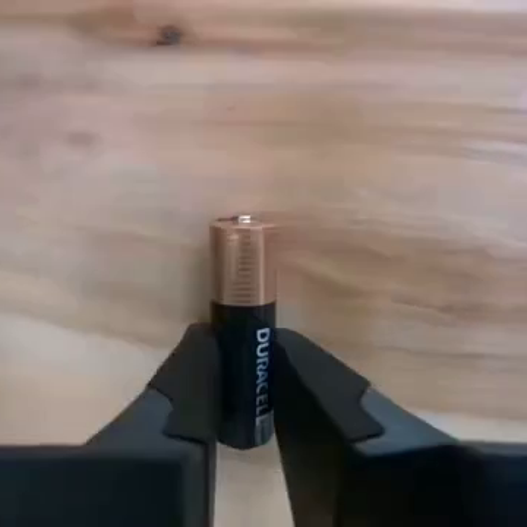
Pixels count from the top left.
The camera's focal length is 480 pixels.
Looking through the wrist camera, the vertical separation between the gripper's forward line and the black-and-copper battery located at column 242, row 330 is 1 cm up.
